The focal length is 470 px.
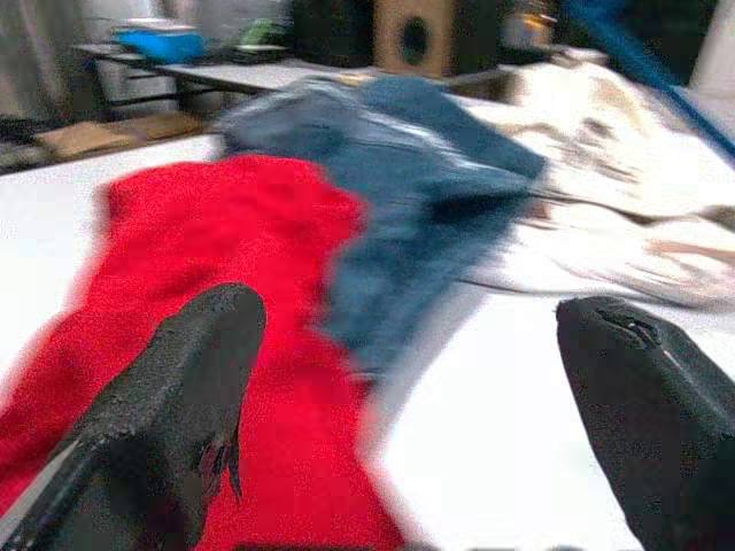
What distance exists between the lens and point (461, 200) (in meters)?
0.344

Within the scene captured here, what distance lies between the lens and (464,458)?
210mm

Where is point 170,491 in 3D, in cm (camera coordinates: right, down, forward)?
(-2.7, 2.9, 6.3)

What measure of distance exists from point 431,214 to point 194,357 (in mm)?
275

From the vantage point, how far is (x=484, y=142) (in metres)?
0.410

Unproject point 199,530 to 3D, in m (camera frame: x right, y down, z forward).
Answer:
(-0.026, 0.038, 0.070)

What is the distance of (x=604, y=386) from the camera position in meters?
0.082

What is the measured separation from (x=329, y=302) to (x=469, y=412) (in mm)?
91

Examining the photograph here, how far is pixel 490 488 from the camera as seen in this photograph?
19.7cm

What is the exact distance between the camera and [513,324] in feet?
0.960

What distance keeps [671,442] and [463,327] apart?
22.5 cm

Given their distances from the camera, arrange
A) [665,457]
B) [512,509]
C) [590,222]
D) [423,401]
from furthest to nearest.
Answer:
[590,222] > [423,401] > [512,509] > [665,457]

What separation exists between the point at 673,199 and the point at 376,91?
0.947 feet

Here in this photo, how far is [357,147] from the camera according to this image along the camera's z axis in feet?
1.327

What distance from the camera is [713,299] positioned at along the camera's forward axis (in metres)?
0.310

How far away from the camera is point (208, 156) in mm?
570

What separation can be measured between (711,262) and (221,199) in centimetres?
33.9

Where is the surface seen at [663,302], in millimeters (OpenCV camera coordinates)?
(199, 16, 320)

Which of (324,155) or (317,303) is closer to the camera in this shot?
(317,303)

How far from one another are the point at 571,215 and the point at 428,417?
0.236m

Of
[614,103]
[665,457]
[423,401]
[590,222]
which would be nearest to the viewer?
[665,457]

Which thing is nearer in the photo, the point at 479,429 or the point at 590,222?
the point at 479,429

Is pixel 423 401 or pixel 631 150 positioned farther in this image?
pixel 631 150
